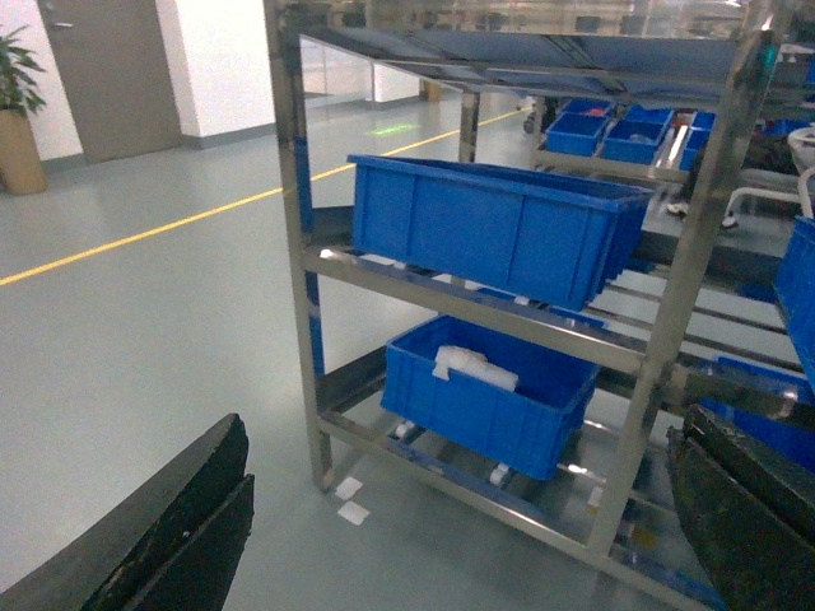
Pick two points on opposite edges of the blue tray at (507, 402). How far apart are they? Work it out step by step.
Actual size: about 42.8 cm
Edge pixels: (387, 362), (580, 426)
Size in pixels = sqrt((580 - 387)^2 + (426 - 362)^2) = 203 px
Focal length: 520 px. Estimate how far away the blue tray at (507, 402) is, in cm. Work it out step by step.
Distance = focal length * actual size / size in pixels = 520 * 42.8 / 203 = 109.6 cm
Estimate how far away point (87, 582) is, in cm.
6.2
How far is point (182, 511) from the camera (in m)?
0.076
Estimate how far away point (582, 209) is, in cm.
73.3
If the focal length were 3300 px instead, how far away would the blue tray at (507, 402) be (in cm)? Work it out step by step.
Distance = focal length * actual size / size in pixels = 3300 * 42.8 / 203 = 695.8 cm
